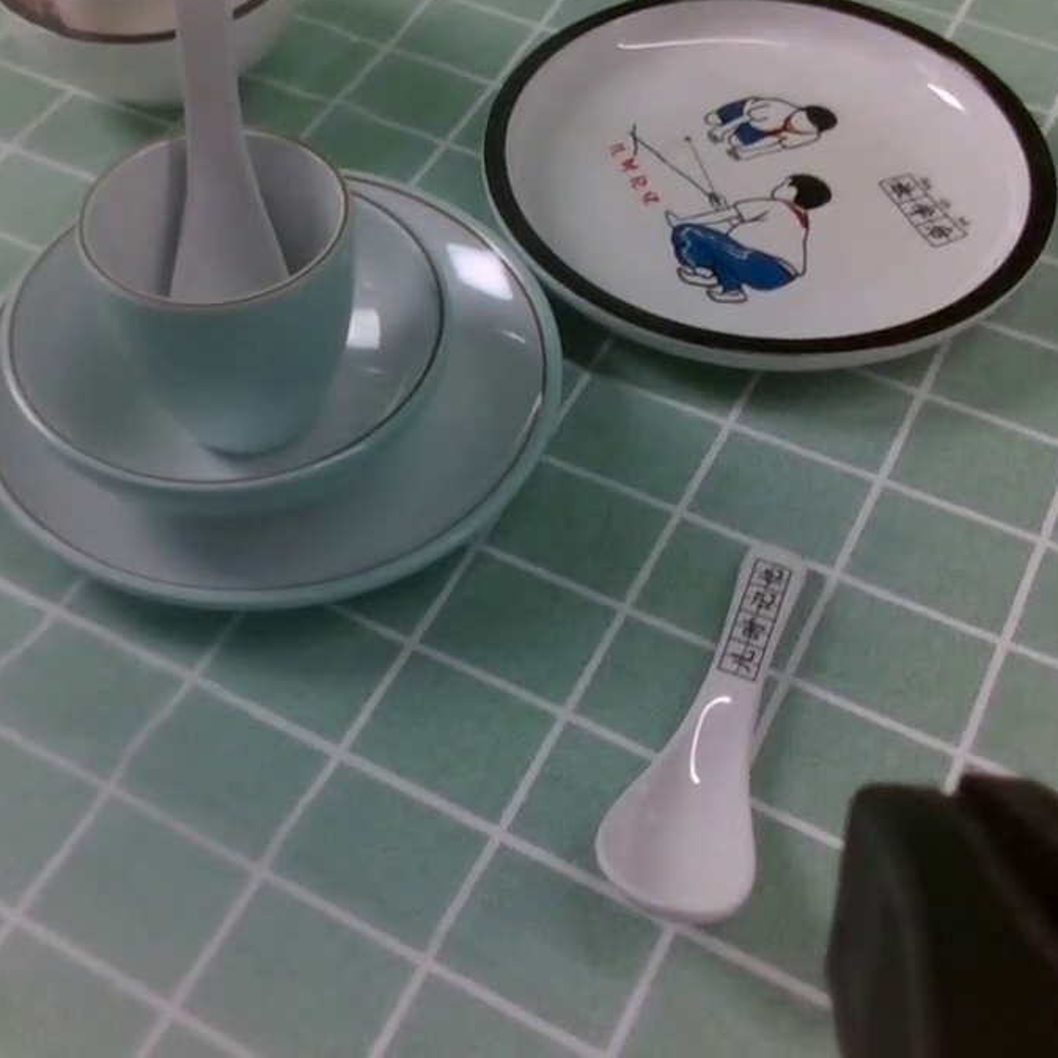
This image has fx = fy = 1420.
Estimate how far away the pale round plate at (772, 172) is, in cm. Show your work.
Actual size ≈ 19.1 cm
Edge pixels: (485, 171), (1056, 187)
Size in the image = √((1056 - 485)² + (187 - 171)²) = 571 px
Distance from the camera = focal length · actual size / size in the image = 1420 · 19.1 / 571 = 47.5 cm
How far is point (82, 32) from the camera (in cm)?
49.4
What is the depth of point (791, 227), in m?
0.495
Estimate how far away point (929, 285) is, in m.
0.470
